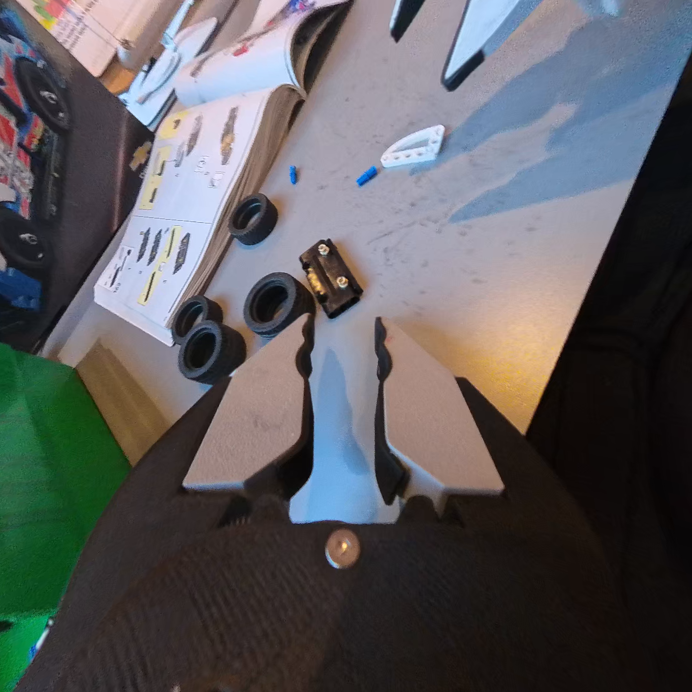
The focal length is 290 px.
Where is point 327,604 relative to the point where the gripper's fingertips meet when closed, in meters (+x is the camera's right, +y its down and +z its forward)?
(-0.002, 0.054, -0.109)

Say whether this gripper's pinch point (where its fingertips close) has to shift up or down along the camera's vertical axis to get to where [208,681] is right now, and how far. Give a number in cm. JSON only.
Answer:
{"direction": "down", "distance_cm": 5.8}

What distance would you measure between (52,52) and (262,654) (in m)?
0.51

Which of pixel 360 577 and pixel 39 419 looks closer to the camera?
pixel 360 577

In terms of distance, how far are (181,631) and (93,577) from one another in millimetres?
22

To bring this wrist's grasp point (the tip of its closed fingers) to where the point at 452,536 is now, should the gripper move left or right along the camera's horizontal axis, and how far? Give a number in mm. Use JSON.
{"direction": "right", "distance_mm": 19}

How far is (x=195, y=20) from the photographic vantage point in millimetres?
541

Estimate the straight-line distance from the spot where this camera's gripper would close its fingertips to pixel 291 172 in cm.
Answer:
16.7

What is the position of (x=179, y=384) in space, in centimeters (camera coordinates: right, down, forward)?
(-13.1, 3.0, 22.8)

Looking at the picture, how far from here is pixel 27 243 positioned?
12.99 inches

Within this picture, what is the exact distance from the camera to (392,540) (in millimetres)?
51

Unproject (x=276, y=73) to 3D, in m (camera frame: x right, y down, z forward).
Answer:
(-0.064, -0.254, 0.270)

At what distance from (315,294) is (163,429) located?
0.16 meters

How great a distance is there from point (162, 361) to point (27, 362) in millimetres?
136

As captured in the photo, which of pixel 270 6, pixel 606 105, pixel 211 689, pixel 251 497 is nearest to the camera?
pixel 211 689

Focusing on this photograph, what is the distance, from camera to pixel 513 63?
7.24 inches

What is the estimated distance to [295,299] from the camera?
173mm

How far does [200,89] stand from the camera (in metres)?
0.33

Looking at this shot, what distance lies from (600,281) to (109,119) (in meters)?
0.53

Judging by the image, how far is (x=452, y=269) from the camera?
158 millimetres

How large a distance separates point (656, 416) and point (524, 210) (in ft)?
0.46

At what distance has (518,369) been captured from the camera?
0.13 meters

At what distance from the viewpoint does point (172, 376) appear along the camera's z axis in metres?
0.24

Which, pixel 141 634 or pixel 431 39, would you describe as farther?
pixel 431 39

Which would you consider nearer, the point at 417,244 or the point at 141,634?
the point at 141,634

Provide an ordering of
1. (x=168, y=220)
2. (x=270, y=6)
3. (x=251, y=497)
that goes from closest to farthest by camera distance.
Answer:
(x=251, y=497) < (x=168, y=220) < (x=270, y=6)

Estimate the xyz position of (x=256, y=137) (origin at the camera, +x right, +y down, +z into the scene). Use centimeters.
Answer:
(-7.8, -18.1, 25.3)
